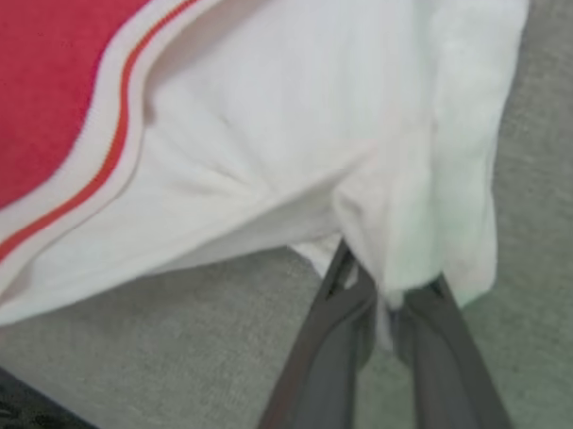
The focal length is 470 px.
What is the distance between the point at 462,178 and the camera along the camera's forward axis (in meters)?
0.11

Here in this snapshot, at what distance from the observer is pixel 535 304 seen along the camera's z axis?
114 mm

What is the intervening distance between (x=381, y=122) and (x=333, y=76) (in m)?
0.02

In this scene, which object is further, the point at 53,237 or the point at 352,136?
the point at 53,237

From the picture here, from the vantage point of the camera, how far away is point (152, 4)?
0.447 ft

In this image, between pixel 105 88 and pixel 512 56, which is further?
pixel 105 88

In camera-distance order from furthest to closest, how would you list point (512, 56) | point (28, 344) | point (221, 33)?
point (28, 344) → point (221, 33) → point (512, 56)

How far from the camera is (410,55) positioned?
11.0 cm

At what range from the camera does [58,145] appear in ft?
0.49

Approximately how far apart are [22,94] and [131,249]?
2.25 inches

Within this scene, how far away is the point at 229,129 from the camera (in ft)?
0.44

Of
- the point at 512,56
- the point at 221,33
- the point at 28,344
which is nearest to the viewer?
the point at 512,56

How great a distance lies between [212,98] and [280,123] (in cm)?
2.3

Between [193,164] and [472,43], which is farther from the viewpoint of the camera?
[193,164]

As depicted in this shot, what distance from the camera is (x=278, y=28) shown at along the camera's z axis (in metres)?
0.13

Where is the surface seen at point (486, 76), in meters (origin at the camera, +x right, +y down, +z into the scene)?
(0.051, -0.036, 0.111)

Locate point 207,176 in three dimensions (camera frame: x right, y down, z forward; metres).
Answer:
(-0.022, -0.011, 0.136)

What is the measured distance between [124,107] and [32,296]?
6.4 cm

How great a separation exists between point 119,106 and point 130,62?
0.041ft

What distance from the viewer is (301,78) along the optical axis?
0.407 feet

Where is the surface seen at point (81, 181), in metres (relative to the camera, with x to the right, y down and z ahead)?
(-0.058, -0.010, 0.147)

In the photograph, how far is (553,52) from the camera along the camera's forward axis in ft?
0.37

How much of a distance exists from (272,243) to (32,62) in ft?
0.29
